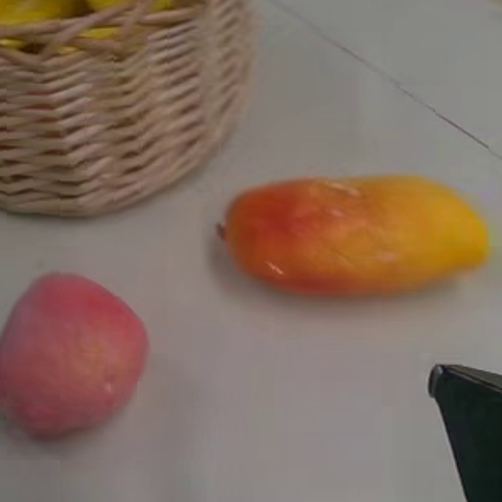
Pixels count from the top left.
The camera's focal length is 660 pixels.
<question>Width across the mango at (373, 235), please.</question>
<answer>Approximately 5 cm.</answer>
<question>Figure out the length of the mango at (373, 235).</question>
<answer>Maybe 12 cm.</answer>
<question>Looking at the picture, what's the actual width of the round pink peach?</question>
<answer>Looks like 5 cm.</answer>
